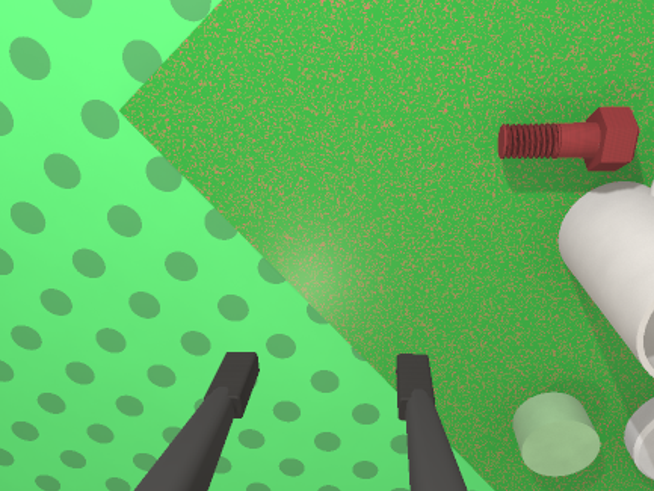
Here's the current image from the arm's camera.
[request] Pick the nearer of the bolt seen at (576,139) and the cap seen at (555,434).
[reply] the bolt
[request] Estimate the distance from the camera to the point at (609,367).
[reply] 33.1 cm
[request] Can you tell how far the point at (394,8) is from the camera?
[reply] 26.2 cm
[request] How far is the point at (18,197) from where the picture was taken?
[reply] 34.1 cm
